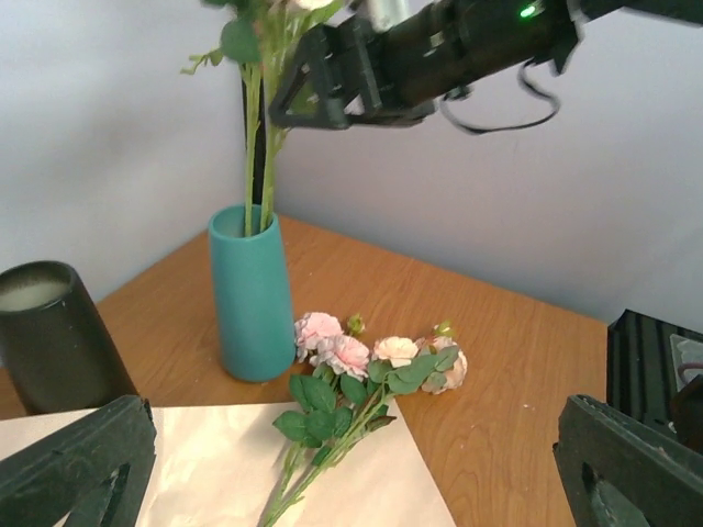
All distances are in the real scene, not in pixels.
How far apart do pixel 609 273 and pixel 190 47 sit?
74.8cm

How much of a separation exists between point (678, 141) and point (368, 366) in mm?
494

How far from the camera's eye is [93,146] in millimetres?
568

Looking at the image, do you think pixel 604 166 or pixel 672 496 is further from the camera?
pixel 604 166

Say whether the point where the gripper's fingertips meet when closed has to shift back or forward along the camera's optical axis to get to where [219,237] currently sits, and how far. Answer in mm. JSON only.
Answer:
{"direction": "forward", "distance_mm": 326}

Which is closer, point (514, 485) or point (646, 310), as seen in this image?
point (514, 485)

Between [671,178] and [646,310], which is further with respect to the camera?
[646,310]

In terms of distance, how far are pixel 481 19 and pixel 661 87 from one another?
42.6 cm

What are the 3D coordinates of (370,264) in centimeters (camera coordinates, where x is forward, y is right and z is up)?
(75.9, 4.0, 0.1)

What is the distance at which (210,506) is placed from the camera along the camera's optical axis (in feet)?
1.361

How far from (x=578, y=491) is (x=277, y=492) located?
0.407 meters

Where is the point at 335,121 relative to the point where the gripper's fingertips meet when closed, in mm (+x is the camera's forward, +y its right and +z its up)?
(193, -10, 131)

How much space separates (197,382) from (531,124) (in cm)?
58.3

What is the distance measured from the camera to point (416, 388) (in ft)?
1.635

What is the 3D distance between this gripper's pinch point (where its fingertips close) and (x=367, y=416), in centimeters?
41.2

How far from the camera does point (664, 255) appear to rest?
2.060ft

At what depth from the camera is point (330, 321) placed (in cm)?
57.4

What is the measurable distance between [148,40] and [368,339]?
0.520m

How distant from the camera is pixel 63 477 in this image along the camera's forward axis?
6.7 cm

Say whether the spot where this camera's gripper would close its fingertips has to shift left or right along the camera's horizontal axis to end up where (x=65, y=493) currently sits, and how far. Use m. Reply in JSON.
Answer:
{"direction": "left", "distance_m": 0.046}

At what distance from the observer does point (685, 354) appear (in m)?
0.620

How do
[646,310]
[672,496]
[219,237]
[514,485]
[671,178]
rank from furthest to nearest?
[646,310] → [671,178] → [514,485] → [219,237] → [672,496]

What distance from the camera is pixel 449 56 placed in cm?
27.1

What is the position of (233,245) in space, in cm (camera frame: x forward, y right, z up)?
(42.1, -11.2, 1.9)

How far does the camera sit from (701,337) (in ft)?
2.129

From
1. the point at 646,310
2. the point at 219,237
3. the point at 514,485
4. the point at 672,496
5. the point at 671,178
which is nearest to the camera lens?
the point at 672,496

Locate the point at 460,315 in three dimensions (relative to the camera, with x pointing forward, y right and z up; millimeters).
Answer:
(668, 175, -79)
